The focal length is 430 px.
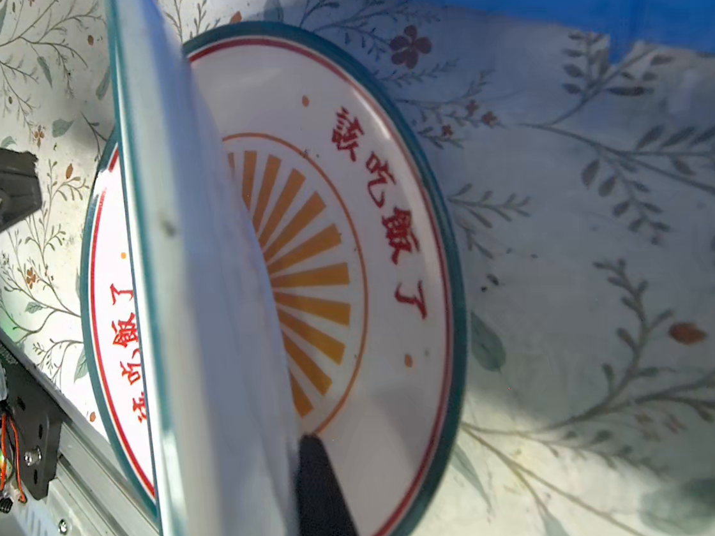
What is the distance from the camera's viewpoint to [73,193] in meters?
0.262

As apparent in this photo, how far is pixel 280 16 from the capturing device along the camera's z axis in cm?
17.4

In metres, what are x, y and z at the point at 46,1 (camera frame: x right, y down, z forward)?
(-0.229, -0.184, 0.264)

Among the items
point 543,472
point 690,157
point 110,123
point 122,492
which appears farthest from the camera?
point 122,492

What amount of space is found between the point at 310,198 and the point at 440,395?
2.95 inches

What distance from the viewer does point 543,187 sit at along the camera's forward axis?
0.139 metres

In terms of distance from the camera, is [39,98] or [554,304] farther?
[39,98]

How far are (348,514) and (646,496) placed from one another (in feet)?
0.328

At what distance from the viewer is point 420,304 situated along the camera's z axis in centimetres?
13.8

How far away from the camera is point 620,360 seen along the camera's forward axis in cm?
13.6

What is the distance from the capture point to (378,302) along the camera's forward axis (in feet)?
0.484

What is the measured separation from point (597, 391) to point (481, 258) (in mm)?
45

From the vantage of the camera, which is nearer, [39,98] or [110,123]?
[110,123]

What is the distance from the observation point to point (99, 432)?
264 millimetres

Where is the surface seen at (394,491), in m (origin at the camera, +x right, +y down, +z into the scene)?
(0.009, 0.064, 0.146)

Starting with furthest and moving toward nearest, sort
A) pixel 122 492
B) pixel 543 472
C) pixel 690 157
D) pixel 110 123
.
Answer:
pixel 122 492, pixel 110 123, pixel 543 472, pixel 690 157

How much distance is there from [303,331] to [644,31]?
0.130 metres

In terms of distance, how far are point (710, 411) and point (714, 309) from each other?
0.024m

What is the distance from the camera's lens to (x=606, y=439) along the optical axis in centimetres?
14.0

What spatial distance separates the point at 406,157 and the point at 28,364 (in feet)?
1.127

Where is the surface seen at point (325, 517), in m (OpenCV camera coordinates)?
(-0.006, 0.038, 0.075)

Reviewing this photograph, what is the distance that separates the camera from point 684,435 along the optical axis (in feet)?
0.434

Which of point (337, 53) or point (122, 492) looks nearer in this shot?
point (337, 53)
